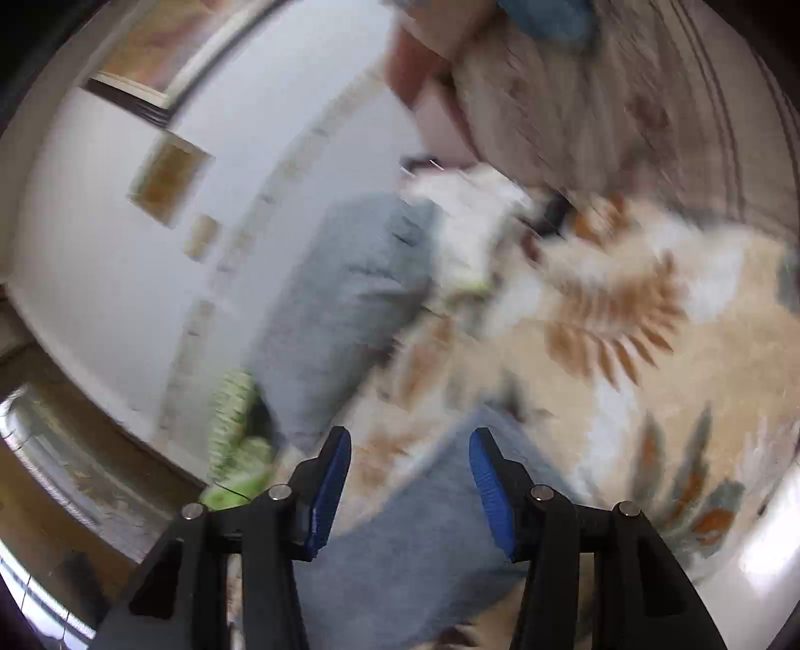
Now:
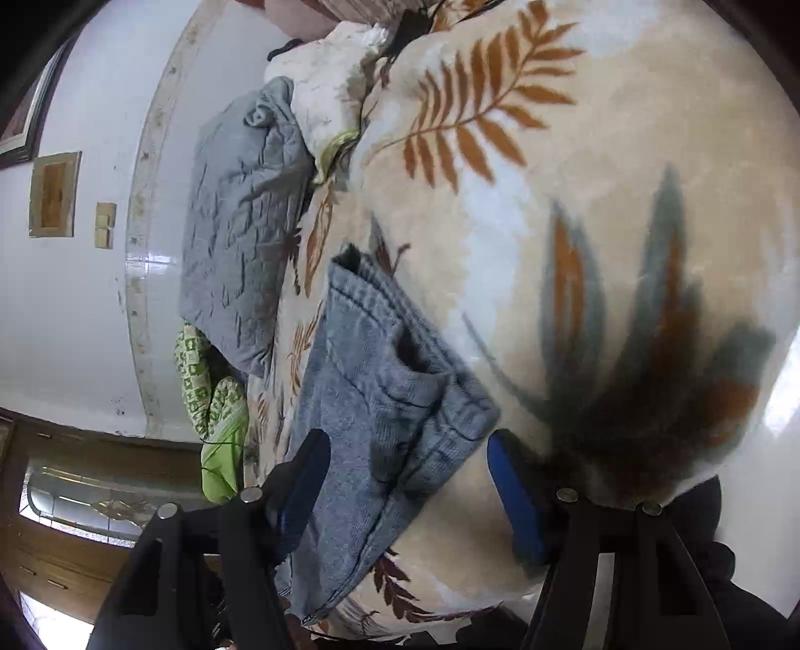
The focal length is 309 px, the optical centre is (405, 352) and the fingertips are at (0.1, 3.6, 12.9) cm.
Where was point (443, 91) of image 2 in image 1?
[585, 298]
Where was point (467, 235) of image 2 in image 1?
[593, 418]
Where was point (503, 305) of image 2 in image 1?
[609, 466]
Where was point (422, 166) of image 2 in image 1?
[563, 354]
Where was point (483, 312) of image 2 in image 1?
[596, 468]
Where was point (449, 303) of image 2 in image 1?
[575, 459]
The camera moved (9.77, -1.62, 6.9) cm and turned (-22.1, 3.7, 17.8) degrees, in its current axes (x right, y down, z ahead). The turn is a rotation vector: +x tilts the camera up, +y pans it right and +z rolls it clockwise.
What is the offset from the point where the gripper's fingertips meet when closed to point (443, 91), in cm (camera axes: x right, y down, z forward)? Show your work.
Same point in image 1: (585, 298)
Lens distortion: too large to triangulate
Depth by eye: about 14.9 cm
Right of the camera: about 2.5 cm
Down from the camera: about -17.5 cm
From the fingertips = (right, down, depth) - fingertips = (2.5, -17.5, 14.9) - (0.1, 3.6, 12.9) = (2.4, -21.1, 2.0) cm
Between the fingers? no
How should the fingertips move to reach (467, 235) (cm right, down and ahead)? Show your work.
Same point in image 1: (593, 418)
Lens distortion: too large to triangulate
Depth by eye: about 13.6 cm
Right of the camera: about 2.9 cm
Down from the camera: about -5.5 cm
From the fingertips = (right, down, depth) - fingertips = (2.9, -5.5, 13.6) - (0.1, 3.6, 12.9) = (2.8, -9.1, 0.7) cm
Between the fingers? no
